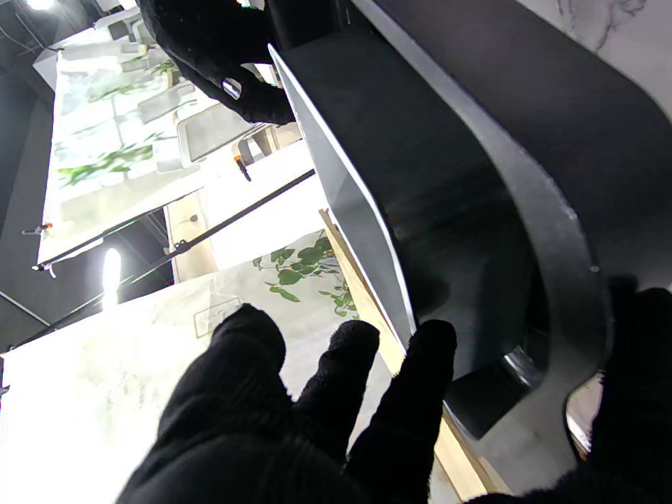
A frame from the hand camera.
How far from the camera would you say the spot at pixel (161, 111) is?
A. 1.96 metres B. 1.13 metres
A

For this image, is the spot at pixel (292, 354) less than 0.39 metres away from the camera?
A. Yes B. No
B

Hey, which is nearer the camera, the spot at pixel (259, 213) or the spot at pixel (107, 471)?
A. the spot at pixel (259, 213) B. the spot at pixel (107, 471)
B

